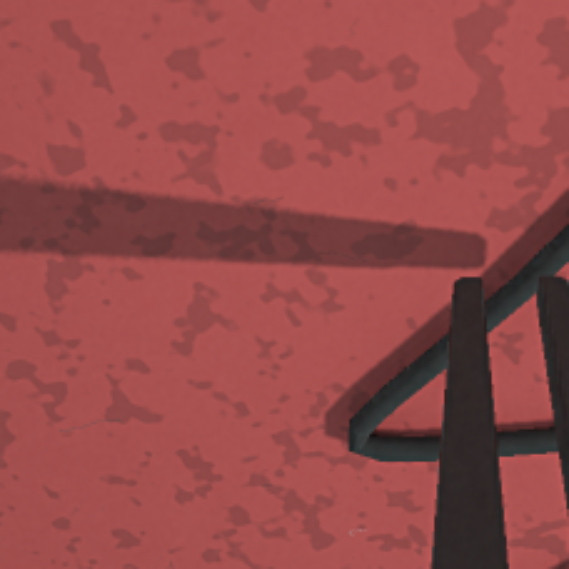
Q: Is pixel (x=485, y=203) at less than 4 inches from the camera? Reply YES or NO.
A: NO
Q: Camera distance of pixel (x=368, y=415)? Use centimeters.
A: 15.6 centimeters or so.
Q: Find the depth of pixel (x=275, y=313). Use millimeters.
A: Depth: 151 millimeters.
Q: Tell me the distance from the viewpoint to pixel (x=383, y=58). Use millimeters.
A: I'd say 124 millimeters.
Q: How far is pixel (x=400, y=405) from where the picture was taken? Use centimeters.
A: Around 15.4 centimeters.
